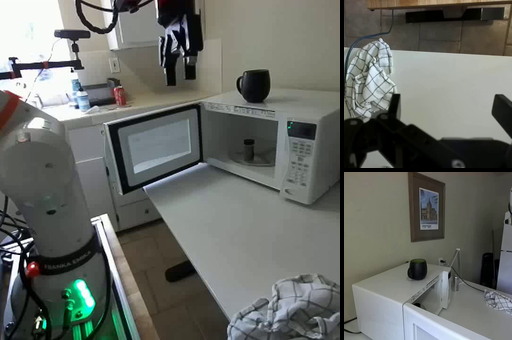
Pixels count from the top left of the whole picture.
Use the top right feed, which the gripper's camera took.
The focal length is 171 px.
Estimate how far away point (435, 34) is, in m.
1.25
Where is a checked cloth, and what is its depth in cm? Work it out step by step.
Position in the image: (369, 84)
Edges: (363, 46), (373, 114)
Size in the image = sqrt((373 - 363)**2 + (114 - 46)**2) = 69 px
Physical size ~ 26.5 cm
Distance = focal length * physical size / size in the image = 171 * 26.5 / 69 = 65.7 cm
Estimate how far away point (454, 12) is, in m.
0.85
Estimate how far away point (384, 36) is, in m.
1.34
